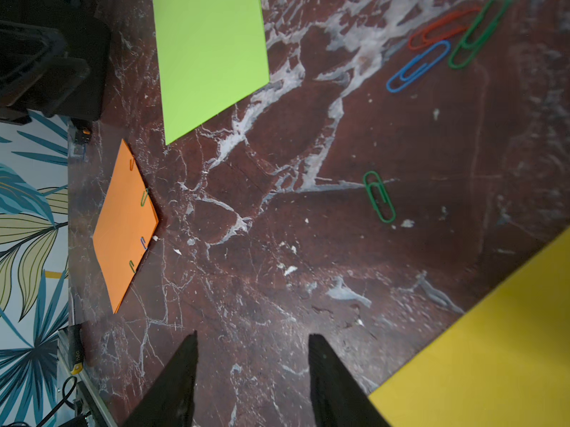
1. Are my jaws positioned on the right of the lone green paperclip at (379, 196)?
no
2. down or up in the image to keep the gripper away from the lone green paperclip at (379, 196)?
down
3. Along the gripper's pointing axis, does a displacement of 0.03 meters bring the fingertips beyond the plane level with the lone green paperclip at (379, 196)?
no
